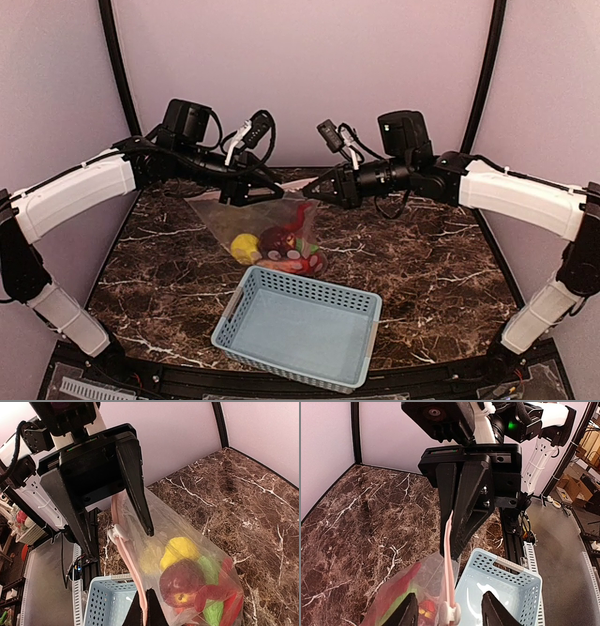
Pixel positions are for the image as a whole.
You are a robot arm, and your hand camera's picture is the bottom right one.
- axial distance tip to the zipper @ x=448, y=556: 3 cm
